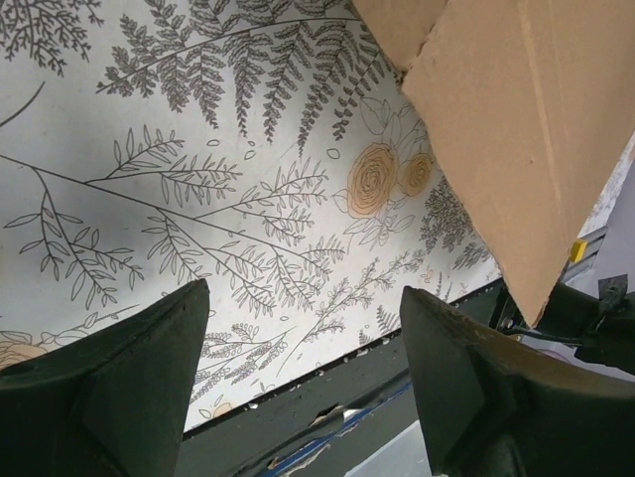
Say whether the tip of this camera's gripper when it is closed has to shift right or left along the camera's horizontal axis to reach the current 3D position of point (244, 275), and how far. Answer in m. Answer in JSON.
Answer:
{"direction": "left", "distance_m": 0.028}

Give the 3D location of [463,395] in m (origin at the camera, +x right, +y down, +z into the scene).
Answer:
(0.031, 0.033, 0.090)

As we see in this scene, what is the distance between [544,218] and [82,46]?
22.7cm

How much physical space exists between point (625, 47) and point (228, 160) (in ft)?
0.78

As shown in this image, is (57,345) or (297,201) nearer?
(57,345)

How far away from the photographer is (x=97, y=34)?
0.375 ft

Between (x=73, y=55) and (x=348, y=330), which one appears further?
(x=348, y=330)

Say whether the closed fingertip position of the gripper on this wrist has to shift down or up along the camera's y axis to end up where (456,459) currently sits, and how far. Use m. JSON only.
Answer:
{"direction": "down", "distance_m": 0.029}

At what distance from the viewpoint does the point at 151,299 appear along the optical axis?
0.513 ft

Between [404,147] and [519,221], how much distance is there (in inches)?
2.74

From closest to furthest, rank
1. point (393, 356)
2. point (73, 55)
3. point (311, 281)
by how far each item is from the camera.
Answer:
point (73, 55) → point (311, 281) → point (393, 356)

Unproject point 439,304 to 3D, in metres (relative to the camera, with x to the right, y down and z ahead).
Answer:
(0.034, 0.018, 0.118)

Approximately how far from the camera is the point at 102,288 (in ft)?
0.47

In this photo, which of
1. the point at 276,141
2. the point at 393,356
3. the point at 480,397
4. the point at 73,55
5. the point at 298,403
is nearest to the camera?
the point at 480,397

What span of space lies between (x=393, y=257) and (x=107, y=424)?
209 millimetres

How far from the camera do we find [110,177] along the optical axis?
0.13 m

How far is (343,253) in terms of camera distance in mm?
228

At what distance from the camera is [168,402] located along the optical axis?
10.5 centimetres

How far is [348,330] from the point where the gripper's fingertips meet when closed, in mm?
119

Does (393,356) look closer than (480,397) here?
No

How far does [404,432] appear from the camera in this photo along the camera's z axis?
1.267 feet

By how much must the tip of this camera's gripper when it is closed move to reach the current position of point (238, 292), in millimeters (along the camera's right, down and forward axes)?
(-31, 3, 37)

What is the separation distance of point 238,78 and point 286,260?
8.4cm

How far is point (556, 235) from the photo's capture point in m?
0.26

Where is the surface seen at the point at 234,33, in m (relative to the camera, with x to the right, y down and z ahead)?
(-0.028, -0.068, 0.141)

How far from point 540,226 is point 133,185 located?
8.17 inches

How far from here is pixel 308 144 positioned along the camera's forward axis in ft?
0.60
